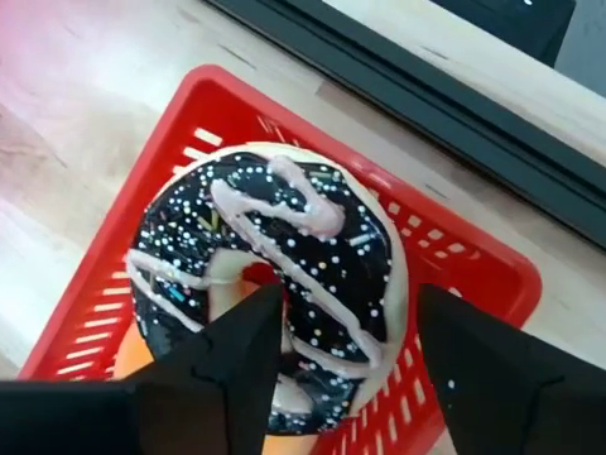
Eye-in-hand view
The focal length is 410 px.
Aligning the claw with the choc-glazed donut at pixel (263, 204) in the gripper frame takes 22 mm left and 27 mm up.
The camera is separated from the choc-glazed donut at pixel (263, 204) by 98 mm.
